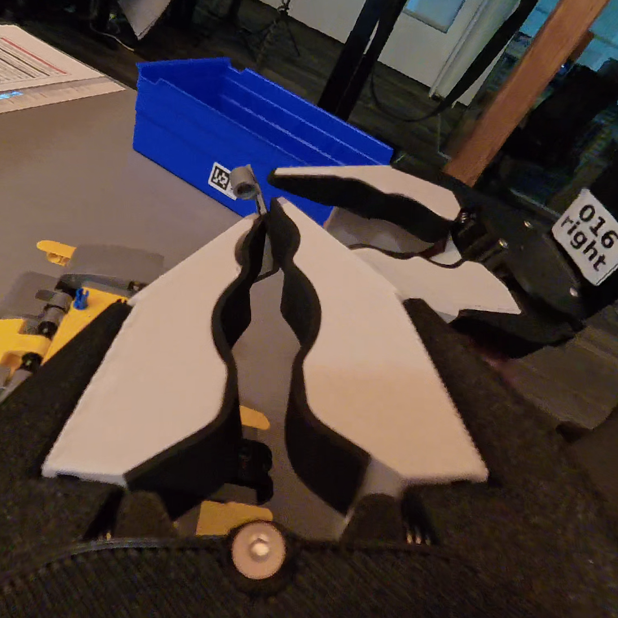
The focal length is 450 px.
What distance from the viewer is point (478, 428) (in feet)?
0.249

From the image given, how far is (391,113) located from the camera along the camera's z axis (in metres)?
4.517

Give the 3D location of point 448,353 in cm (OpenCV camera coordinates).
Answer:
(2.5, 0.7, 8.8)

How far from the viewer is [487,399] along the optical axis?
0.080 m

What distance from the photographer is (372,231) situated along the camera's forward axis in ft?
0.750

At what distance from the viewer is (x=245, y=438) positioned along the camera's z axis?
207mm

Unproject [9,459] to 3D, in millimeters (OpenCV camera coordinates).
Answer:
(-44, 21, 64)

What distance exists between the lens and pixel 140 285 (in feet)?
0.656

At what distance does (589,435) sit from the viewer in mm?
326

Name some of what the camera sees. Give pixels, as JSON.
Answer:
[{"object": "blue bin", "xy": [252, 120]}]

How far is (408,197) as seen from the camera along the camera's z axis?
0.208 metres
